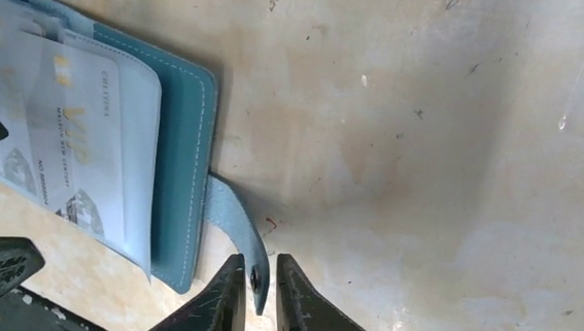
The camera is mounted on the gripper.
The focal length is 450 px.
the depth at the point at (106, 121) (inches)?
6.8 in
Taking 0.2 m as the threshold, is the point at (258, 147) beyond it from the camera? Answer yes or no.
no
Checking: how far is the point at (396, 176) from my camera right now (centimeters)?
13.9 cm
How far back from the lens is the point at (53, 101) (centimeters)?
18.3 cm
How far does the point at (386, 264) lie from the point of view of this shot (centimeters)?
15.1 cm
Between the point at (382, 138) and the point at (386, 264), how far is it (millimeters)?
44 mm
